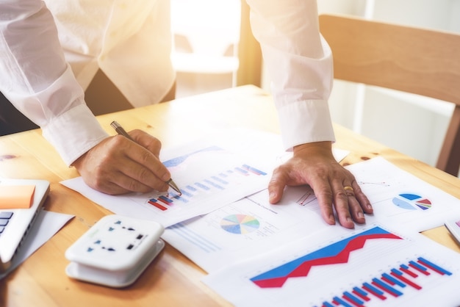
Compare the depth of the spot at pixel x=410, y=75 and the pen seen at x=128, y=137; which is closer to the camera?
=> The pen seen at x=128, y=137
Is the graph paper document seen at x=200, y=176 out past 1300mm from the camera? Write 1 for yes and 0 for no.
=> 0
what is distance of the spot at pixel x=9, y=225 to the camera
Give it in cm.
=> 88.6cm
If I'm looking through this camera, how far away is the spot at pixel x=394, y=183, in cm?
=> 103.7cm
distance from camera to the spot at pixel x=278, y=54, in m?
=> 1.155m
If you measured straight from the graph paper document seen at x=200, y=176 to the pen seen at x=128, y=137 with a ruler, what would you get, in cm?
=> 10.9cm
